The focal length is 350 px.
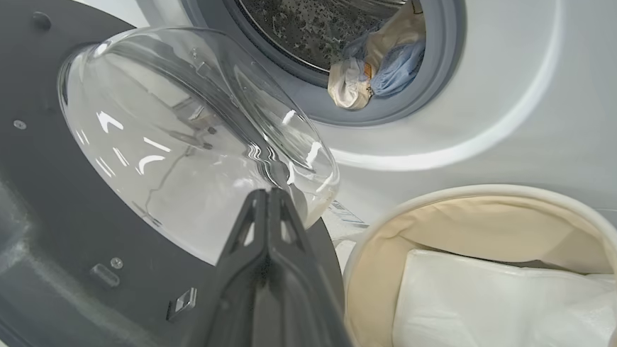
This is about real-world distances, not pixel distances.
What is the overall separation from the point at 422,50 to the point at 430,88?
0.270 feet

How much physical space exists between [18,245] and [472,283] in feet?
1.720

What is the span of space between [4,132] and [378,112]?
1.328 ft

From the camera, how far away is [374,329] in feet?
1.626

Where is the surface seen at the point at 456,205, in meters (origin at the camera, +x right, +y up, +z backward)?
(0.193, -0.041, -0.489)

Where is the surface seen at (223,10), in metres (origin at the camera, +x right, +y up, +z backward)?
(-0.120, 0.230, -0.469)

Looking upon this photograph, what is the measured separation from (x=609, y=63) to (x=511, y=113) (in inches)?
4.11

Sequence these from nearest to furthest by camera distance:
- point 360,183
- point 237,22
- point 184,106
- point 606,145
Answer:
point 184,106 < point 606,145 < point 237,22 < point 360,183

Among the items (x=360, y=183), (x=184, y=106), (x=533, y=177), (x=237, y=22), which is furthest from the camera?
(x=360, y=183)

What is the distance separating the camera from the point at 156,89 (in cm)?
26.4

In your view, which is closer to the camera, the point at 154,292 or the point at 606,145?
the point at 154,292

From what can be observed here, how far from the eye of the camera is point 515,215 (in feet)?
1.466

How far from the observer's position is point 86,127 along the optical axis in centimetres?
22.4

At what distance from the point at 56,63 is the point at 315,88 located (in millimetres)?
371

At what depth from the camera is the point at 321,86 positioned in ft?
1.820

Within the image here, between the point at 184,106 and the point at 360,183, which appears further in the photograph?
the point at 360,183

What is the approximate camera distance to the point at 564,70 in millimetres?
285

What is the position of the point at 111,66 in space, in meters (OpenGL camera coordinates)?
(-0.150, 0.081, -0.247)

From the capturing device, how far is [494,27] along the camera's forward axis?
30.1cm

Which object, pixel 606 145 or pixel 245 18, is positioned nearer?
pixel 606 145

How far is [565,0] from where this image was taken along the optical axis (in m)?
0.239

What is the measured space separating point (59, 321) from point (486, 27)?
36.2cm

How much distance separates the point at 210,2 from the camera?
0.445 metres
